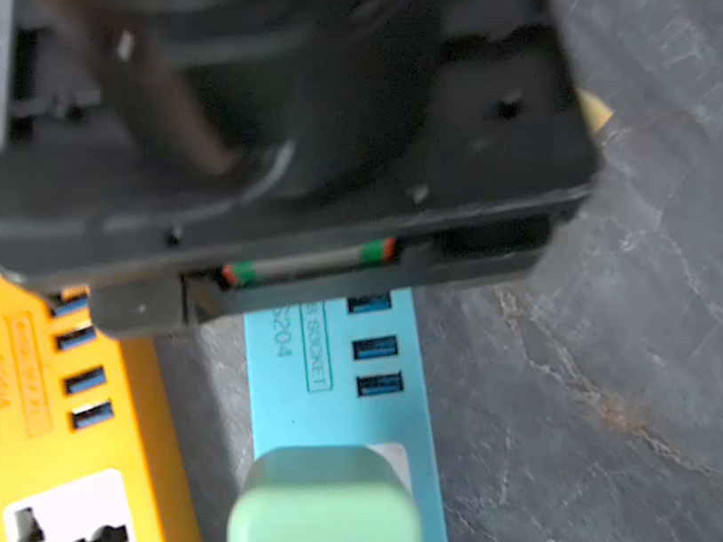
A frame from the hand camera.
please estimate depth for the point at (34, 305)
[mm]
169 millimeters
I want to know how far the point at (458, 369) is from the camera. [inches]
7.6 inches
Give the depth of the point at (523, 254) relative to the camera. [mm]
114 millimeters
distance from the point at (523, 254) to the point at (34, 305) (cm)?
13.8 centimeters
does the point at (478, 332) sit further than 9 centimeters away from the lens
yes
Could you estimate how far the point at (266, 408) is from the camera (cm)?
15.7 centimeters
